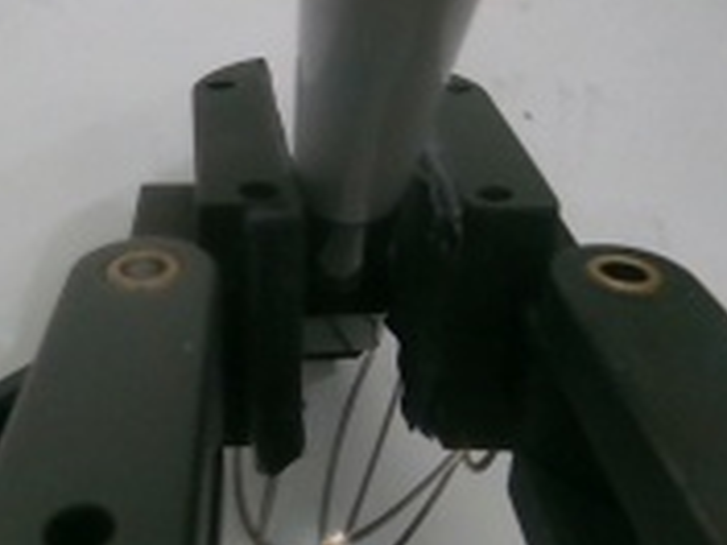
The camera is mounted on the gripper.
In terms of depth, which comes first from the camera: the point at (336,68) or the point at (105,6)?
The point at (336,68)
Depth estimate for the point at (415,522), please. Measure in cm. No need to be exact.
~12 cm
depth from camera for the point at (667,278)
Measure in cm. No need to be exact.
~8 cm
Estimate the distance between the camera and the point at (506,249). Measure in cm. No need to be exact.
~8 cm
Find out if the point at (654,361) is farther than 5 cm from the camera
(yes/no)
Yes
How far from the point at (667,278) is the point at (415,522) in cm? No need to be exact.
~5 cm
